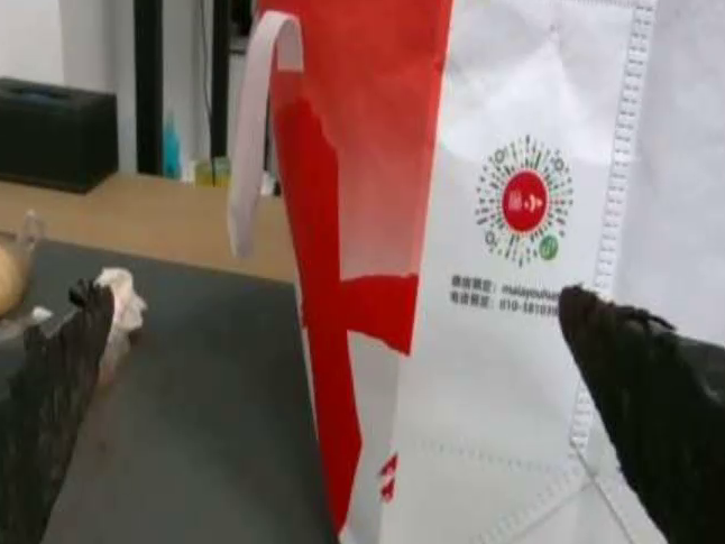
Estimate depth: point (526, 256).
about 0.267 meters
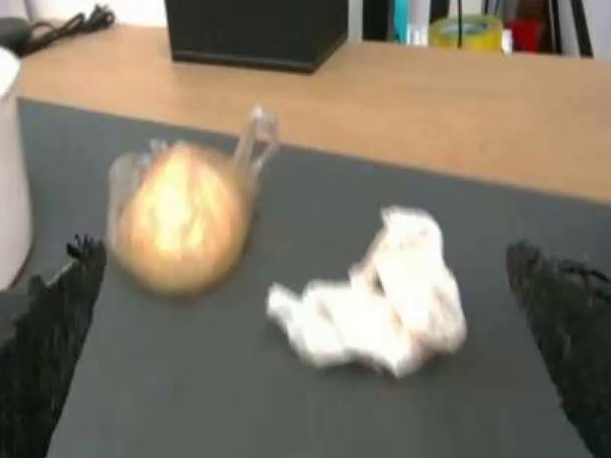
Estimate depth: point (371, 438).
about 0.203 meters
